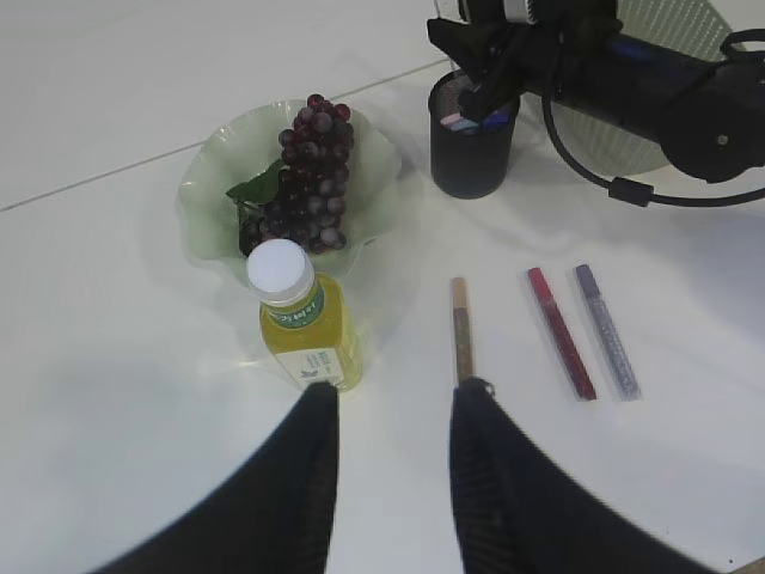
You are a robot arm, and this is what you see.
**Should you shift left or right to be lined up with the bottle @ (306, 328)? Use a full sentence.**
Measured against the claw, the bottle @ (306, 328) lies left.

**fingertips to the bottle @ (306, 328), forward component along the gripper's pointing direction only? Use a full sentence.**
The remaining forward travel before the fingers are even with the bottle @ (306, 328) is 10.3 inches.

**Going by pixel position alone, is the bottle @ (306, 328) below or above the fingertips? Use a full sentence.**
The bottle @ (306, 328) appears above the fingertips in the frame.

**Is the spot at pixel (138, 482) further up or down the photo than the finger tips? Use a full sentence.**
In the photo, the spot at pixel (138, 482) appears further down.

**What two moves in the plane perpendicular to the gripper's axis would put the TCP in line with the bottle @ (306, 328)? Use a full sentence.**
Aligning the claw with the bottle @ (306, 328) in the tool frame takes 2.2 inches to the left and 4.4 inches down.

